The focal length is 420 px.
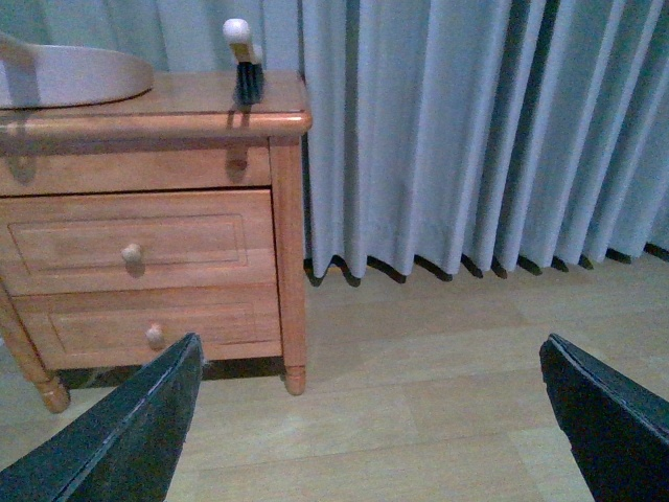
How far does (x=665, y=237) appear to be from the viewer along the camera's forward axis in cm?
99.6

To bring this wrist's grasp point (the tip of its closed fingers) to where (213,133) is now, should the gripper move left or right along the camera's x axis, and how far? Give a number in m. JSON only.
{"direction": "left", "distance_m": 0.148}

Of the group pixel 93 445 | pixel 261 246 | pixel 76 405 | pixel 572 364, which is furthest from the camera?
pixel 76 405

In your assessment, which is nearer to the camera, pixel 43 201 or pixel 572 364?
pixel 572 364

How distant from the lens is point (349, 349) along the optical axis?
34.80 inches

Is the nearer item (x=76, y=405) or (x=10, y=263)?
(x=10, y=263)

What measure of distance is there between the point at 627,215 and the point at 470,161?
16.93 inches

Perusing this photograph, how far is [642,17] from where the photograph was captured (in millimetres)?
760

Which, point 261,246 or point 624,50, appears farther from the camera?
point 624,50

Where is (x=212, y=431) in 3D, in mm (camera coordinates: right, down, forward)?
(-206, 297, 700)

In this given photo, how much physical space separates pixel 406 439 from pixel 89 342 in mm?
527

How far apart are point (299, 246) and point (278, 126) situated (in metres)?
0.167

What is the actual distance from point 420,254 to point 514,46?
0.472 metres

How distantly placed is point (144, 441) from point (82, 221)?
550 millimetres

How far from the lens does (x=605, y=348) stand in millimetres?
889

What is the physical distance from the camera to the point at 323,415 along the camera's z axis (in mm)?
731

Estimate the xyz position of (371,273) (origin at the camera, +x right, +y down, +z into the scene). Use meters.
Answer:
(0.100, 0.047, 1.134)

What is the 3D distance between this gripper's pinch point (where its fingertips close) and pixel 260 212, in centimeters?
47.2

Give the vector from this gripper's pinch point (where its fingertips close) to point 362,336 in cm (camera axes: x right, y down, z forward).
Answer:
(5.3, 15.5, 82.2)

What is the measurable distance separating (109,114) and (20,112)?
0.111m

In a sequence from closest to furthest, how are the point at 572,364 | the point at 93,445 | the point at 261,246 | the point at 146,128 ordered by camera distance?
the point at 93,445
the point at 572,364
the point at 146,128
the point at 261,246

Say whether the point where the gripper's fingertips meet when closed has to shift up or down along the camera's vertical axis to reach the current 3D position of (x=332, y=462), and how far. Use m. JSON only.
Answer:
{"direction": "down", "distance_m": 0.304}

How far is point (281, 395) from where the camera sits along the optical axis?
767 mm

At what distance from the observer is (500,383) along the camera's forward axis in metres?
0.801

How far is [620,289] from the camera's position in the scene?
1070 mm

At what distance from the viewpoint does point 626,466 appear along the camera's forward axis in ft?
0.246

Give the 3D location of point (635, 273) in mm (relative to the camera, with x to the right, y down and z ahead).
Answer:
(823, 48, 1129)
